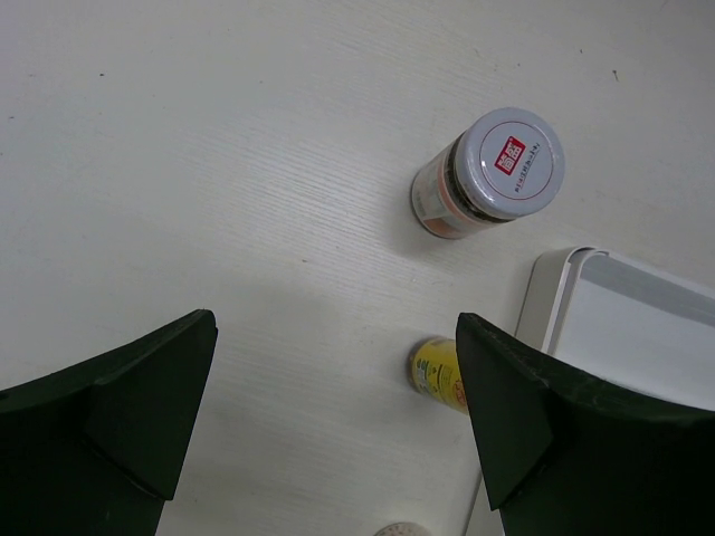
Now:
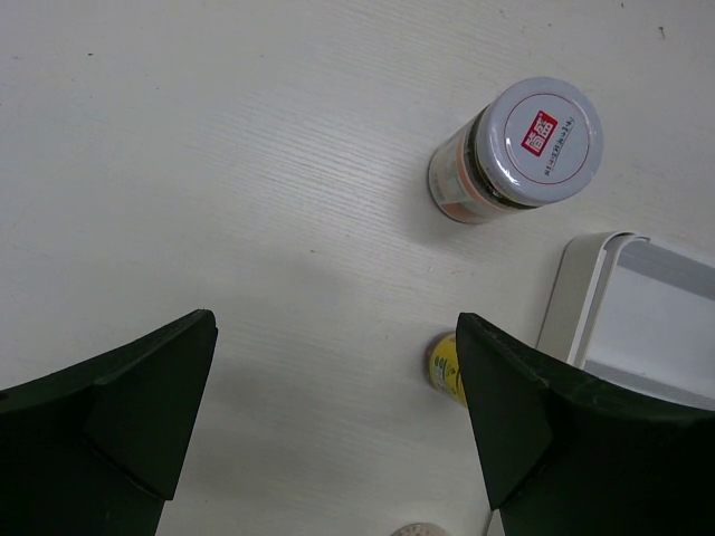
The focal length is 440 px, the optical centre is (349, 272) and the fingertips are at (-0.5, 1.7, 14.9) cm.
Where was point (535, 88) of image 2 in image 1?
[506, 117]
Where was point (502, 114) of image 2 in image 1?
[477, 138]
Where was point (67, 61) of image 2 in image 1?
[79, 80]
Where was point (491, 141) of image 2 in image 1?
[468, 161]
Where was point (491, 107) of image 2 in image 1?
[467, 132]
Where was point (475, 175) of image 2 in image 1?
[454, 191]
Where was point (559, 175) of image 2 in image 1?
[527, 192]
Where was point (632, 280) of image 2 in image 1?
[594, 292]
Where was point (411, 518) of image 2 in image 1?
[395, 518]
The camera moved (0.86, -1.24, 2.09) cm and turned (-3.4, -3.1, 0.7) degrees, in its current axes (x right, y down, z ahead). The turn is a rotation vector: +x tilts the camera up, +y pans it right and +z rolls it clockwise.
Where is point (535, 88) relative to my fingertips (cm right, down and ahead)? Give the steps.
Match in image 1: (506, 117)
Lens distortion: small
Corrected for the turn = (506, 117) rotated by (3.4, 3.1, -0.7) degrees = (535, 81)
Shift in y = 81 - 88 = -7 px, too small to triangulate
Estimated depth: about 20.7 cm
Right of the camera: about 8.9 cm
Down from the camera: about -8.7 cm
Offset = (right, down, depth) - fingertips = (8.9, -8.7, 20.7) - (-0.5, 1.7, 14.9) = (9.4, -10.4, 5.8) cm
Would closing now pinch that exact spot? no
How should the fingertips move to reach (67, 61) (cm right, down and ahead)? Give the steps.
Match in image 1: (79, 80)
Lens distortion: small
Corrected for the turn = (79, 80) rotated by (3.4, 3.1, -0.7) degrees = (101, 58)
Shift in x = 101 - 67 = 34 px
Pixels from centre = 101 - 349 = -248 px
Depth = (focal length * move right - pixels from centre * move ahead) / shift = (440 * 0.86 - (-248) * 2.09) / 34 = (378.4 - (-518.32)) / 34 = 896.72 / 34 = 26.4 cm
Right of the camera: about -17.1 cm
Down from the camera: about -12.8 cm
Offset = (right, down, depth) - fingertips = (-17.1, -12.8, 26.4) - (-0.5, 1.7, 14.9) = (-16.6, -14.5, 11.5) cm
Would closing now pinch that exact spot? no
